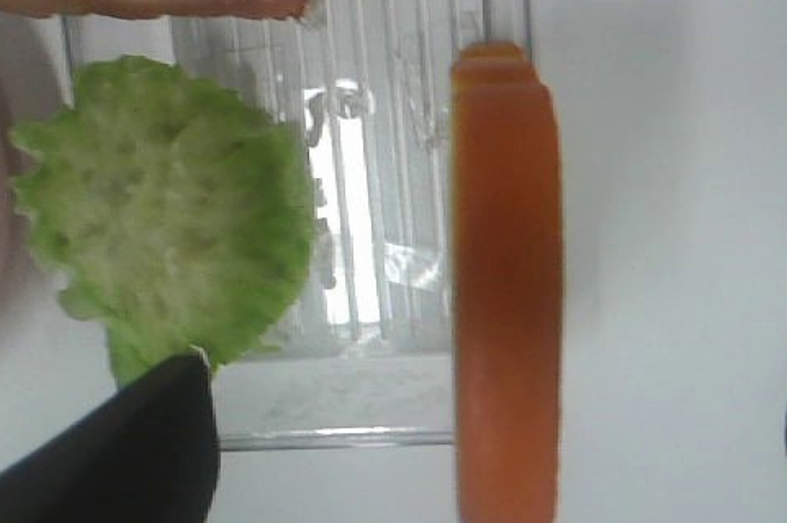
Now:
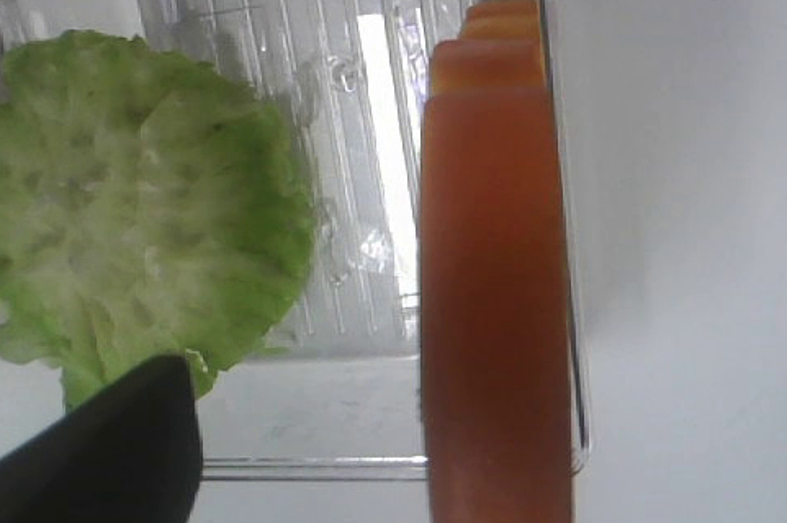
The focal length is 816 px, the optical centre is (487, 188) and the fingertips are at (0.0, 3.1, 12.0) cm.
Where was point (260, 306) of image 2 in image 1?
[261, 306]
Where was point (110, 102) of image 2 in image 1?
[151, 117]
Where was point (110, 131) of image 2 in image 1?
[148, 143]
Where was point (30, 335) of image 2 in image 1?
[87, 300]
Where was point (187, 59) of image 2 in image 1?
[216, 86]
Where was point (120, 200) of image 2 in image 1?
[151, 203]
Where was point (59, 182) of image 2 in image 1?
[106, 181]
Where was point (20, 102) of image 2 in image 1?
[83, 110]
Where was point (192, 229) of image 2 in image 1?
[207, 235]
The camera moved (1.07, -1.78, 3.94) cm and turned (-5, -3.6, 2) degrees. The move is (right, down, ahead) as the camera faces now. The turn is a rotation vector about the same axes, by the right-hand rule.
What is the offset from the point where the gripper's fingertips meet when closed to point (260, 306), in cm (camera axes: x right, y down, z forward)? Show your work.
Match in image 1: (261, 306)
Lens distortion: small
Without the rotation = (261, 306) rotated by (5, 3.6, -2) degrees = (320, 240)
Shift in y = 240 - 306 = -66 px
Pixels from centre = 240 - 188 = 52 px
Depth = (focal length · move down - pixels from centre · move ahead) / shift = (816 · (-1.78) - 52 · 3.94) / (-66) = (-1452.48 - 204.88) / (-66) = -1657.36 / (-66) = 25.1 cm
Right of the camera = (x - centre x) · depth / focal length = (260 - 487) · 25.1 / 816 = -7.0 cm
Down from the camera = (y - centre y) · depth / focal length = (306 - 188) · 25.1 / 816 = 3.6 cm
From the fingertips = (right, down, depth) - fingertips = (-7.0, 3.6, 25.1) - (0.0, 3.1, 12.0) = (-7.0, 0.5, 13.1) cm
Between the fingers? no
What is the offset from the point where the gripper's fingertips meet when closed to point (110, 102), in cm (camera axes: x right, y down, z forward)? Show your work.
Match in image 1: (151, 117)
Lens distortion: small
Without the rotation = (151, 117) rotated by (5, 3.6, -2) degrees = (203, 58)
Shift in x = 203 - 110 = 93 px
Pixels from centre = 203 - 487 = -284 px
Depth = (focal length · move right - pixels from centre · move ahead) / shift = (816 · 1.07 - (-284) · 3.94) / 93 = (873.12 - (-1118.96)) / 93 = 1992.08 / 93 = 21.4 cm
Right of the camera = (x - centre x) · depth / focal length = (110 - 487) · 21.4 / 816 = -9.9 cm
Down from the camera = (y - centre y) · depth / focal length = (102 - 188) · 21.4 / 816 = -2.3 cm
From the fingertips = (right, down, depth) - fingertips = (-9.9, -2.3, 21.4) - (0.0, 3.1, 12.0) = (-9.9, -5.4, 9.4) cm
Between the fingers? no
